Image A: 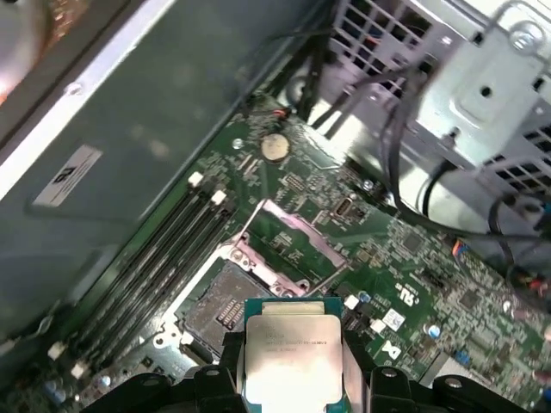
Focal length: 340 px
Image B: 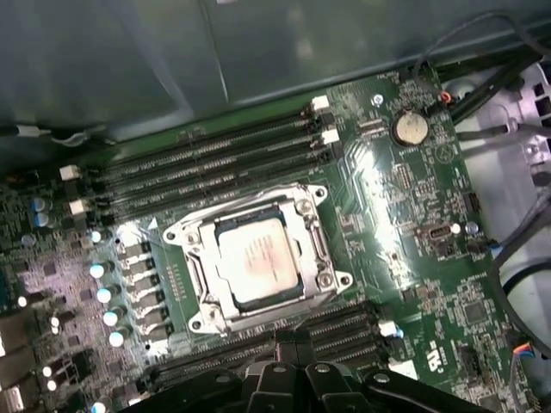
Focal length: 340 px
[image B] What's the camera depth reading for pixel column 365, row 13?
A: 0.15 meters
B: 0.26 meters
A
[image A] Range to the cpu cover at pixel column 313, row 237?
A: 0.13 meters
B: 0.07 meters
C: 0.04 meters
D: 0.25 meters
D
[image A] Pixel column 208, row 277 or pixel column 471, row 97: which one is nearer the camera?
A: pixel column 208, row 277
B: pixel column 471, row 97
B
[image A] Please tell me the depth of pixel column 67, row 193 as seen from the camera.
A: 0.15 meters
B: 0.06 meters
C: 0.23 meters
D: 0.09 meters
A
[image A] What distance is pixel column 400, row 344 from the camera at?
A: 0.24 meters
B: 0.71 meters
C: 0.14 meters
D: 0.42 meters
A
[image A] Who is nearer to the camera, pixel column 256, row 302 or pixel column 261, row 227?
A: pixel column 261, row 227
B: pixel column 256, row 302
B
